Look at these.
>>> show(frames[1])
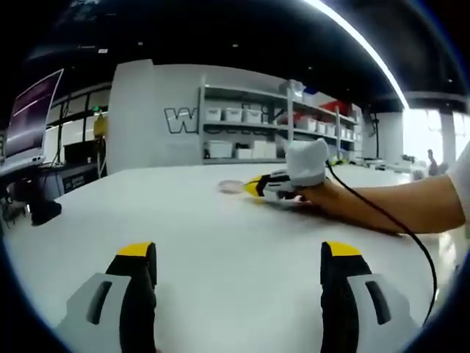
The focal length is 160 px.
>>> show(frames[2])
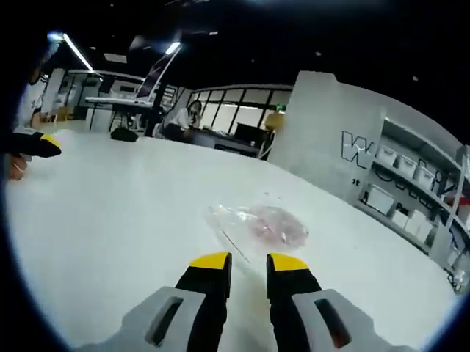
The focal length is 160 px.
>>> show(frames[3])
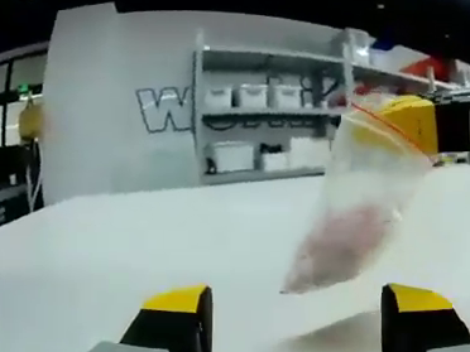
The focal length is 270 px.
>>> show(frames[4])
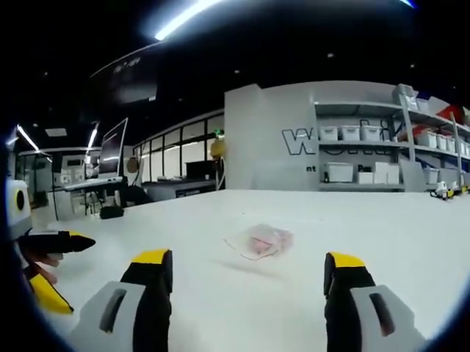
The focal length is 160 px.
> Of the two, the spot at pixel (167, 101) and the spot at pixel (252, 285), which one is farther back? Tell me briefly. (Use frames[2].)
That's the spot at pixel (167, 101).
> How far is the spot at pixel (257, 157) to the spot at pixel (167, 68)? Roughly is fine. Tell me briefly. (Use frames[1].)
Straight line: 8 ft.
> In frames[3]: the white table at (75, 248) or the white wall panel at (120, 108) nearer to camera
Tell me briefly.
Looks like the white table.
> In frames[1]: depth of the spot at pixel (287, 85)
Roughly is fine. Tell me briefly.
The depth is 9 ft.
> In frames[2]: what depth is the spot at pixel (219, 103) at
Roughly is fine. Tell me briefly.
It's 15 ft away.
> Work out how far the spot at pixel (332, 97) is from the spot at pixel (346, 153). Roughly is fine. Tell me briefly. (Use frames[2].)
They're about 3 ft apart.
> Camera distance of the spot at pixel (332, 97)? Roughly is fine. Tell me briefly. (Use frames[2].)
It's about 7 ft away.
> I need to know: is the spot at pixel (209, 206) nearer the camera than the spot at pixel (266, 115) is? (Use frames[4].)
Yes.
